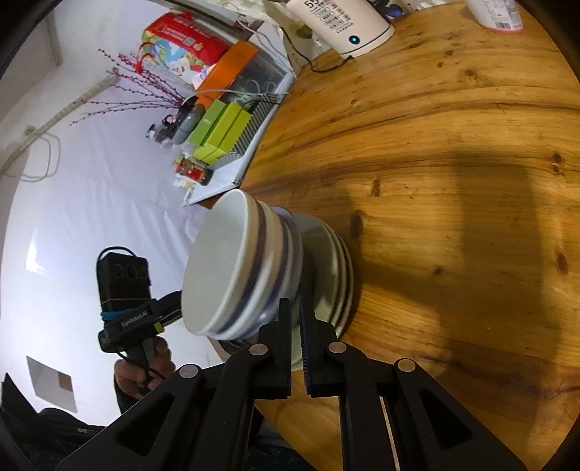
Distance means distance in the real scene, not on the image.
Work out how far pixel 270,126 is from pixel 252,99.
21 cm

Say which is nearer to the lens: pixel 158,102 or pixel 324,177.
Pixel 324,177

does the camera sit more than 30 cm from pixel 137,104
Yes

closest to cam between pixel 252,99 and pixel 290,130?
Pixel 290,130

